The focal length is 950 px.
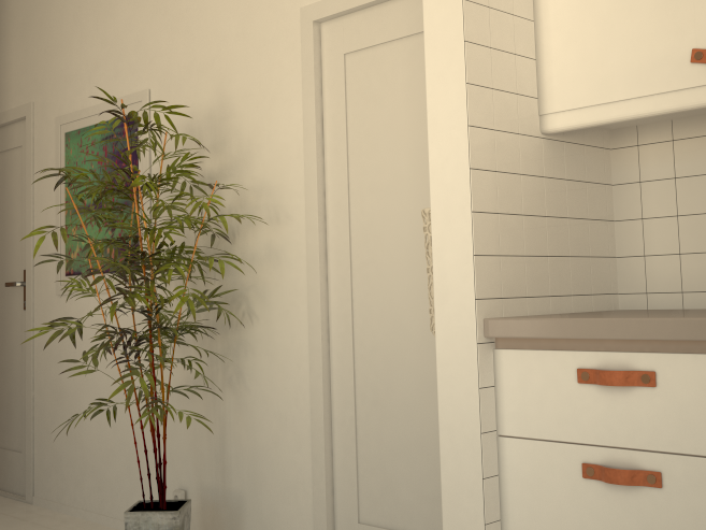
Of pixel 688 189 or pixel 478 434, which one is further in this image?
pixel 688 189

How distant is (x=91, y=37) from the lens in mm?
4460

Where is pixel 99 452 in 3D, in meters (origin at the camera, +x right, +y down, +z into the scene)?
(-1.15, 0.85, 4.37)

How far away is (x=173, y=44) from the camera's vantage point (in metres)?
3.98

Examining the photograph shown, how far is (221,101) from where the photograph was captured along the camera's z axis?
374cm

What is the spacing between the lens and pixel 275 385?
3.51 metres

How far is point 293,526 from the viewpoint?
343 cm

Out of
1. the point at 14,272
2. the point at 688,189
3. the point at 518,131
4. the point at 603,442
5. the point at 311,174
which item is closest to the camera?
the point at 603,442

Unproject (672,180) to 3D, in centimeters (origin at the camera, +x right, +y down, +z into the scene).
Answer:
(81, -22, 242)

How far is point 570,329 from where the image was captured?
1957 millimetres

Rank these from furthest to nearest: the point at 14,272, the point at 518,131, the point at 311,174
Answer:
the point at 14,272 > the point at 311,174 > the point at 518,131

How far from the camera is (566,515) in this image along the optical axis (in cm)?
200

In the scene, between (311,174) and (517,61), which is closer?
(517,61)

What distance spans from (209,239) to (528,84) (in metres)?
1.84

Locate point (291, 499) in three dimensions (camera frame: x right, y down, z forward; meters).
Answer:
(-0.22, 0.83, 3.44)

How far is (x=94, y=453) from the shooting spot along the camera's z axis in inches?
173

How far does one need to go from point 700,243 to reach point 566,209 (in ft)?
1.11

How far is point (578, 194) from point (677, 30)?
51 centimetres

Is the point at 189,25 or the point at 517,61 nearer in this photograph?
the point at 517,61

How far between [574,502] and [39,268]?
11.5ft

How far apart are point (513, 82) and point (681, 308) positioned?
0.72 m

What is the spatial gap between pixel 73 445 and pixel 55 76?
181 cm

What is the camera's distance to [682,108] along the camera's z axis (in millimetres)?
2052
